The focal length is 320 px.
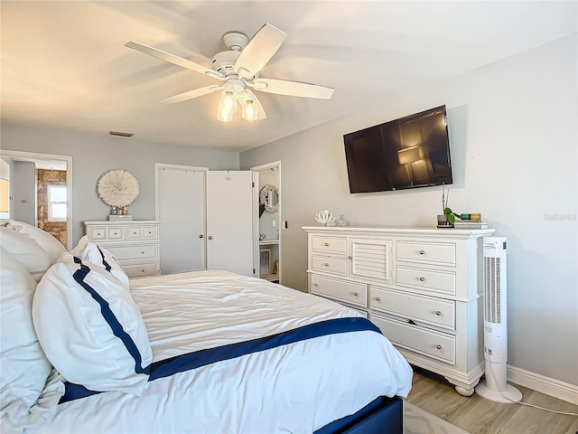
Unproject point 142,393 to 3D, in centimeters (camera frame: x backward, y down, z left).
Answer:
(-103, 57, 47)

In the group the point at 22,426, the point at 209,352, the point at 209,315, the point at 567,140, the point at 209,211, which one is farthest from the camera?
the point at 209,211

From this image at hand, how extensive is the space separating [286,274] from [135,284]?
242 cm

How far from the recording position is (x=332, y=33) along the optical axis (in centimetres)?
201

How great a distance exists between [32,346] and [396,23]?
232 centimetres

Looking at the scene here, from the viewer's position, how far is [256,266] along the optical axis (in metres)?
5.38

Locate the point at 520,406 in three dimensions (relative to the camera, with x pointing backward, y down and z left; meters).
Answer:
(-2.08, 1.22, -1.49)

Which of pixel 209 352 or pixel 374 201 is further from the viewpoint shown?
pixel 374 201

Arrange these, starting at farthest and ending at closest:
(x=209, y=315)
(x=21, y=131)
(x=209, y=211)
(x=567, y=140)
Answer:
(x=209, y=211)
(x=21, y=131)
(x=567, y=140)
(x=209, y=315)

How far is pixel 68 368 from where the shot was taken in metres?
0.98

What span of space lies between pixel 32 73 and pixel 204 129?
1.89 meters

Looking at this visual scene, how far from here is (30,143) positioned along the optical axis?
3992 millimetres

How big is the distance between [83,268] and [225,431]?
0.76m

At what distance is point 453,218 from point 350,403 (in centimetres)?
160

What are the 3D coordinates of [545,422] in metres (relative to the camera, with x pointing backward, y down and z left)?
(-1.92, 1.22, -1.52)

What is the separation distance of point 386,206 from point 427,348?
138 cm

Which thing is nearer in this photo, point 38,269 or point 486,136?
point 38,269

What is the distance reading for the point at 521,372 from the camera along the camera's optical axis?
7.68 feet

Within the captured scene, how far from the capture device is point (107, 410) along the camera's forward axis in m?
0.98

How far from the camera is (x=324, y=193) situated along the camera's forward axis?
396 cm

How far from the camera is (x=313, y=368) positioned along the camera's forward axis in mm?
1299

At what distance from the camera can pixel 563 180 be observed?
214 centimetres

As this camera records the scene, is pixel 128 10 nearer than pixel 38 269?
No
